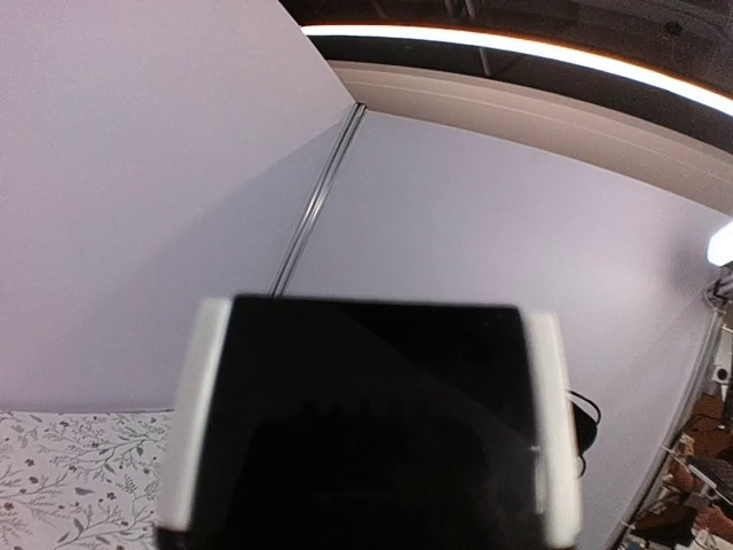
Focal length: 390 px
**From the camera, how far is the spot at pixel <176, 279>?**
approx. 75.6 centimeters

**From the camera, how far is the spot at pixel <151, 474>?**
approx. 55.1 centimeters

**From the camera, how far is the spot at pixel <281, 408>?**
approx. 7.3 centimeters

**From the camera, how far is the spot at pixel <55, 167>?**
approx. 46.4 centimeters

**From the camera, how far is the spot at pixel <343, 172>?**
approx. 105.8 centimeters

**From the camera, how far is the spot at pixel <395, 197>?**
approx. 97.7 centimeters

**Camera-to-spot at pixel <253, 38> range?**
approx. 69.0 centimeters

